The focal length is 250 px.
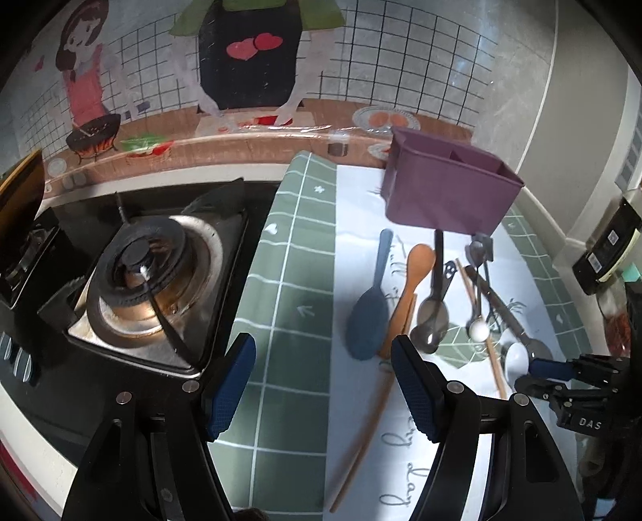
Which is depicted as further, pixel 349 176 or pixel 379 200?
pixel 349 176

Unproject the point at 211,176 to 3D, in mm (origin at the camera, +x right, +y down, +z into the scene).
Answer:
(-184, -158, 361)

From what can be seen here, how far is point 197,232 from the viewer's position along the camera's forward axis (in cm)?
26.0

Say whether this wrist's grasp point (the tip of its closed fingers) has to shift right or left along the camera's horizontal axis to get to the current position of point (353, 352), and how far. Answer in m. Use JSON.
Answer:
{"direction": "right", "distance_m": 0.026}

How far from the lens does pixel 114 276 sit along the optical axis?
180mm

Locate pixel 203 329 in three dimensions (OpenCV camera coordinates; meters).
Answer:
(-0.097, 0.048, 0.182)

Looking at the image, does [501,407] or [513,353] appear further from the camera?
[513,353]

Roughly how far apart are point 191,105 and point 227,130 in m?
0.08

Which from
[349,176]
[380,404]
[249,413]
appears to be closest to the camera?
[249,413]

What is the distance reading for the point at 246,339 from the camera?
10.4cm

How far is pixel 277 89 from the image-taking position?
30.4cm

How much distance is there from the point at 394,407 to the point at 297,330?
3.92 inches

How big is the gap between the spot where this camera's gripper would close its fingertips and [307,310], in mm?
80

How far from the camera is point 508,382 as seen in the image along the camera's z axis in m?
0.17

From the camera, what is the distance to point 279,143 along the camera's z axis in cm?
36.7

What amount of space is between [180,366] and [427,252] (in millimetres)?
273

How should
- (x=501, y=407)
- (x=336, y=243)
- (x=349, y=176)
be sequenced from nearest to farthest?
(x=501, y=407) → (x=336, y=243) → (x=349, y=176)

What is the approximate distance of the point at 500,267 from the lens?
0.27m

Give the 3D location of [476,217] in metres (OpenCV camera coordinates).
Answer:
(0.210, -0.073, 0.281)

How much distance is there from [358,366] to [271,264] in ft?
0.40

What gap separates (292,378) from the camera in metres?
0.17

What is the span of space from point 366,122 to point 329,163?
9.6 cm

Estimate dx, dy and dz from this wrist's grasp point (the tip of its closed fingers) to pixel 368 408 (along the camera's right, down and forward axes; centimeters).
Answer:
(3.5, 6.8, 3.2)

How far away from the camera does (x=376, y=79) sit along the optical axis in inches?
11.37

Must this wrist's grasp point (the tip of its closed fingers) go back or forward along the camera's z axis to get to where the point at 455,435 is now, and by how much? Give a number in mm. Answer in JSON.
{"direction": "back", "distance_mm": 82}

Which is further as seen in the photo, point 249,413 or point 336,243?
point 336,243

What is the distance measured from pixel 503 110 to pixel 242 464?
59.6 cm
